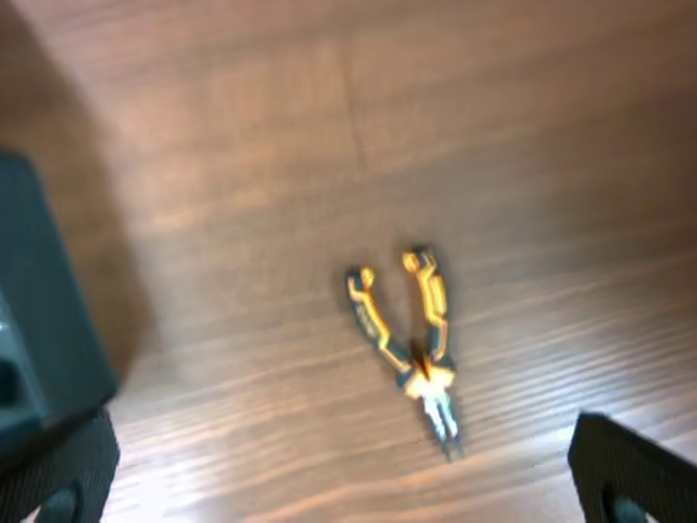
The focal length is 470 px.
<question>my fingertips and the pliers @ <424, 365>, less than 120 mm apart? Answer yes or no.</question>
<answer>no</answer>
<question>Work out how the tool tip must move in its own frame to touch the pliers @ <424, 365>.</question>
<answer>right 59 mm / down 149 mm / forward 220 mm</answer>
